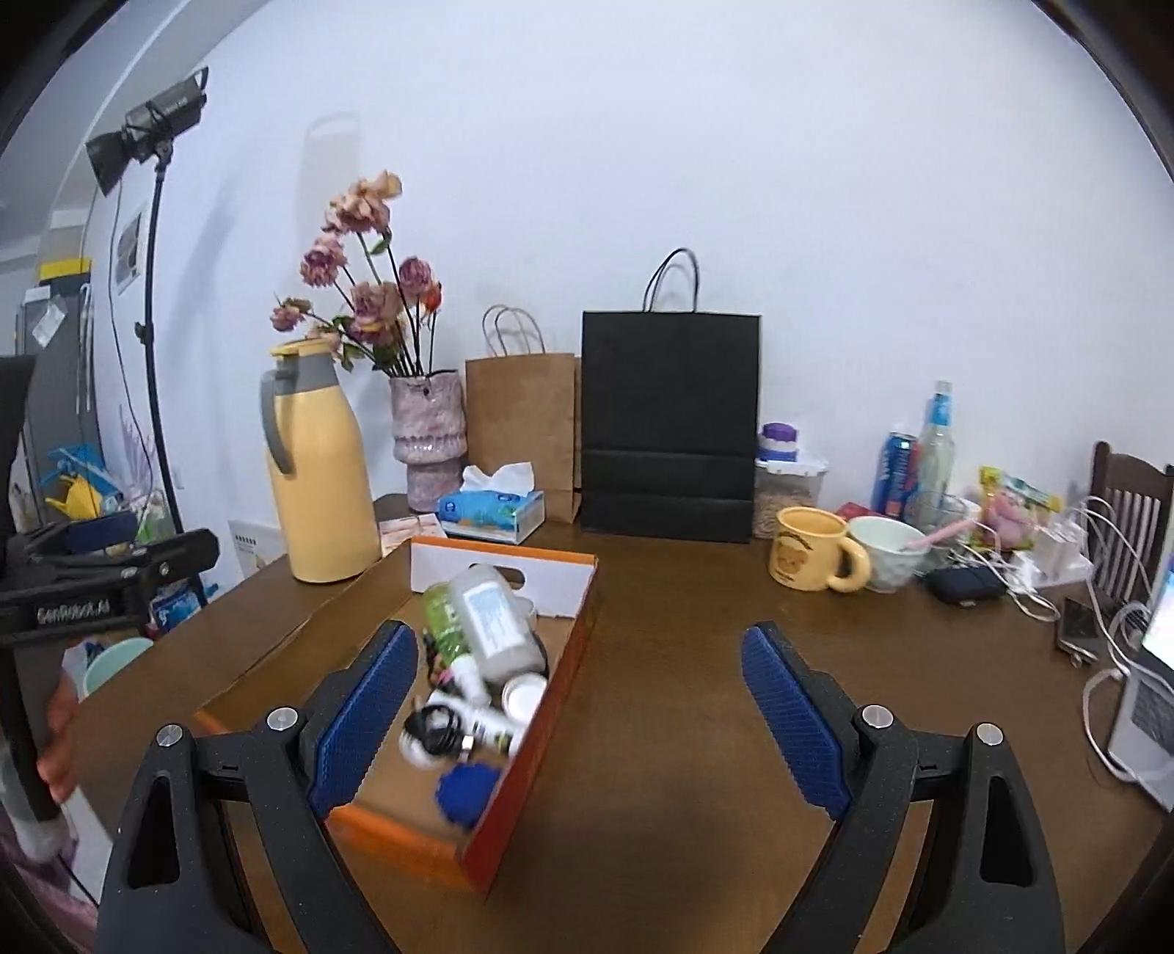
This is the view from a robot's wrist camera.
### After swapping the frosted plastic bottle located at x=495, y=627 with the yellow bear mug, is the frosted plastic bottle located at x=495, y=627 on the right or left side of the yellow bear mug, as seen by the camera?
Right

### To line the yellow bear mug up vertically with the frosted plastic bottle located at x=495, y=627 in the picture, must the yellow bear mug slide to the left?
Yes

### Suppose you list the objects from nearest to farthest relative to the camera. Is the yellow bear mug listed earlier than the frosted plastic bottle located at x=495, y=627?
No

